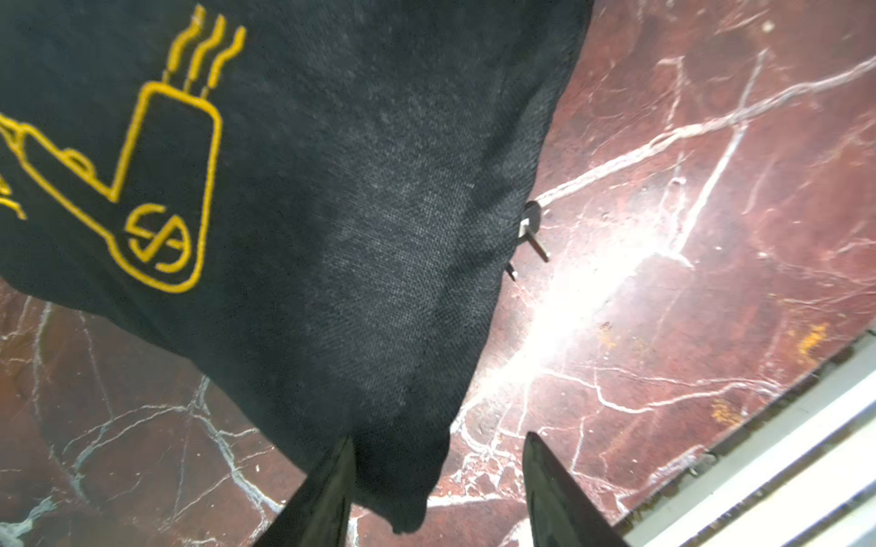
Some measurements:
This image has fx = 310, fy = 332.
To aim the arm at the black cloth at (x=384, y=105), jog it two centimetres left and nine centimetres up.
The forward distance from the fingertips along the gripper's axis to the black cloth is four centimetres.
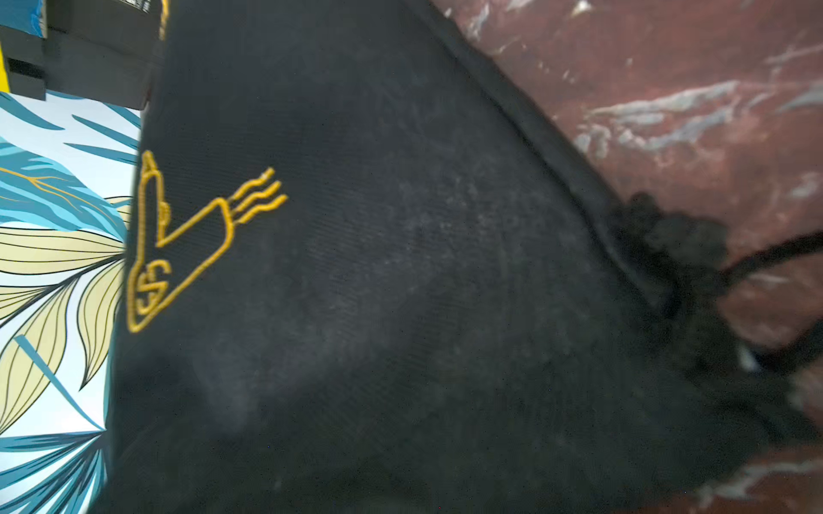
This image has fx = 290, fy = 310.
To aim the arm at the black drawstring bag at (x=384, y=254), jog it one centimetre left and five centimetres up.
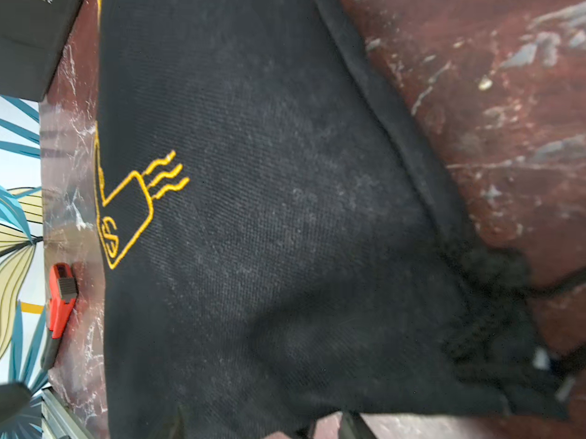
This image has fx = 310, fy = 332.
To aim the arm at the black drawstring bag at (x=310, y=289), jog it two centimetres right and three centimetres up.
